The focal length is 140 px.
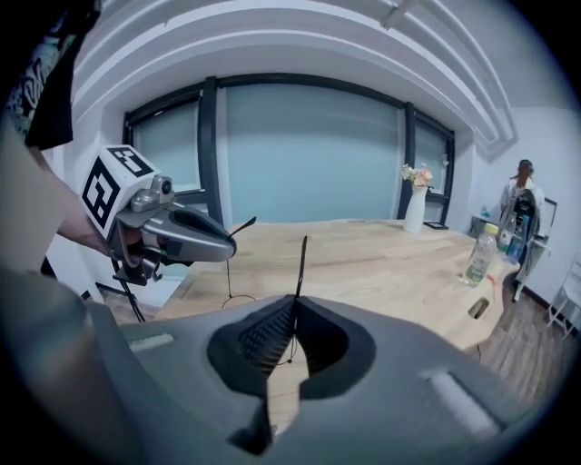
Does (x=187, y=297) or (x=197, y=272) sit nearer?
(x=187, y=297)

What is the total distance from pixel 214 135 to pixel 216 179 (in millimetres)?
327

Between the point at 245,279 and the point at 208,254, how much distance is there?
0.20 m

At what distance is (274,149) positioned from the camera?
0.92 m

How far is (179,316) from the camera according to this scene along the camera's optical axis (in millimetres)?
199

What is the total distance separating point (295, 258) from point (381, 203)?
1.16 m

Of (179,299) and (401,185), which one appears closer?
(179,299)

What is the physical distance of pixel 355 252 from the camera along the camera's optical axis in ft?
1.42

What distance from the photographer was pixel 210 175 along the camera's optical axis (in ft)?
2.78

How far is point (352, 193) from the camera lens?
1.09 metres

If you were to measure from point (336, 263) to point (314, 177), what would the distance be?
82.0 centimetres

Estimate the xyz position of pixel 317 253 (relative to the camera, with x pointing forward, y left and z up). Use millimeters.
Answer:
(437, -81, -74)

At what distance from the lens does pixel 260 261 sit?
40.0 centimetres

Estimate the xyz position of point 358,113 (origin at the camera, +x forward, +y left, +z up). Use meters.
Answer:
(0.854, -0.537, 0.955)

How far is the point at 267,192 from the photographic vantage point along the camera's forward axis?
1.03 metres

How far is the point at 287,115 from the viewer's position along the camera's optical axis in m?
0.84

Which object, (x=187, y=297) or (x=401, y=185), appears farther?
(x=401, y=185)
